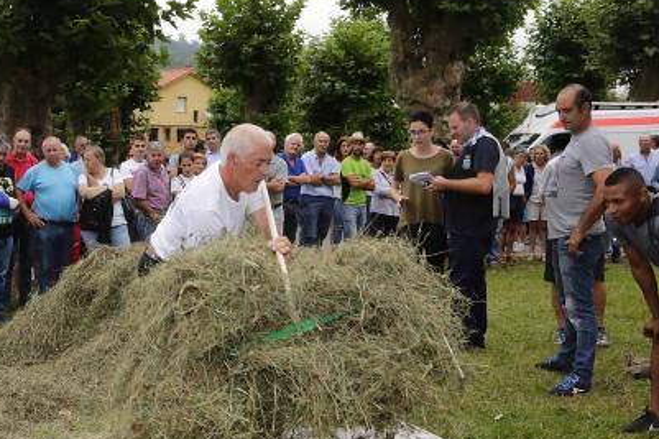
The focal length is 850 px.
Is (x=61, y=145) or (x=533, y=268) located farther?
(x=533, y=268)

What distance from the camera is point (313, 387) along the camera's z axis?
379 cm

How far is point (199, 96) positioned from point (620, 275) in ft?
224

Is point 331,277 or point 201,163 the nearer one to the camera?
point 331,277

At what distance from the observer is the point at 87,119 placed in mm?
16488

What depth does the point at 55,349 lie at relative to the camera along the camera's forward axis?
779cm

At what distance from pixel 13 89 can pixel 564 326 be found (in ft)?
29.9

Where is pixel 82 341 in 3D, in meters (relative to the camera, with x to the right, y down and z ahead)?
(-2.34, 1.15, 7.80)

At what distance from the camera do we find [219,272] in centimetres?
401

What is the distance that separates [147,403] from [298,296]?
0.89 m

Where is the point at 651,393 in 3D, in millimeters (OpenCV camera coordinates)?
(2179, 1203, 6100)

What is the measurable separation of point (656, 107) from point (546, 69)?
1618 cm

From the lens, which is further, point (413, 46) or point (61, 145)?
point (413, 46)

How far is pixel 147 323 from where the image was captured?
4.04 meters

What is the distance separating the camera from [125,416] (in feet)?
13.2

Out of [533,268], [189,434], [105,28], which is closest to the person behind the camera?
[189,434]

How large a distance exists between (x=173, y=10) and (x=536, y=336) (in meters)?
7.54

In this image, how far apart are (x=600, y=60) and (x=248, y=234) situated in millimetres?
26824

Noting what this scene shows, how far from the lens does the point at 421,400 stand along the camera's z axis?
164 inches

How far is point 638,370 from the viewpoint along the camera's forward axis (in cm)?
746

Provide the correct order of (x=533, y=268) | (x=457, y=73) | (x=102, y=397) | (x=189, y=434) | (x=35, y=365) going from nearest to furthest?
(x=189, y=434), (x=102, y=397), (x=35, y=365), (x=533, y=268), (x=457, y=73)

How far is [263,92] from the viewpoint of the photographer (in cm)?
2860

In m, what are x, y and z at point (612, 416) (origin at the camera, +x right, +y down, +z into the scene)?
(2.01, 1.43, 6.36)
